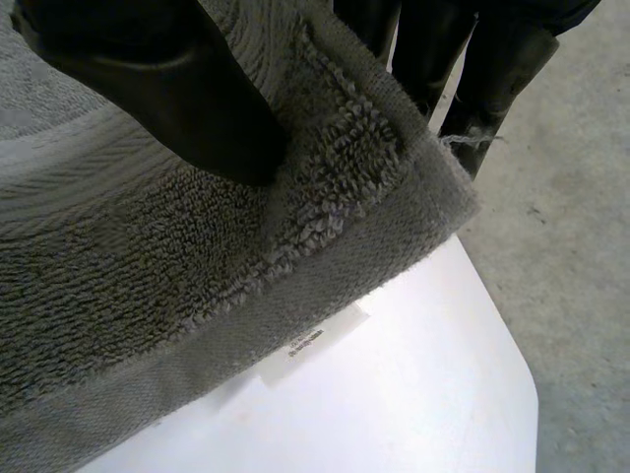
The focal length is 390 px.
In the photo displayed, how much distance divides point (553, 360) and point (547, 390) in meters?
0.052

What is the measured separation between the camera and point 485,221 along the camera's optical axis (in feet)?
1.822

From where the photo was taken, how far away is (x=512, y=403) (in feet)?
1.547

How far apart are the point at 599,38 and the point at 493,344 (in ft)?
1.268

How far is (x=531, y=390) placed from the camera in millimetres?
539

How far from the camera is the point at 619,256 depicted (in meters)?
0.483

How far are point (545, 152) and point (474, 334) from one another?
25.2 cm

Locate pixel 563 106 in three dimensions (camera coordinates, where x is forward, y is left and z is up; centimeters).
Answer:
(47.6, -31.2, 15.6)

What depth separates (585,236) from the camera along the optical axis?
497mm

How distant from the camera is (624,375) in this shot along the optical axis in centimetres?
51.2

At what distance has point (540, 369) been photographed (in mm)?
566

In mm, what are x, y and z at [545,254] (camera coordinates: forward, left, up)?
(526, -320, -29)

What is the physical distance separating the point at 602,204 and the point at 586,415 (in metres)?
0.306

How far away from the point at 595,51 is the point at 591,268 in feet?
0.871

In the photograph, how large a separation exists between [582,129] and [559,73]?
0.074 metres

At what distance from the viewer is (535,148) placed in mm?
502

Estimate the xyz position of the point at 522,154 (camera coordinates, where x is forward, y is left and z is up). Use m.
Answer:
(0.512, -0.280, 0.105)

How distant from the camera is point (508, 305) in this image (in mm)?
567
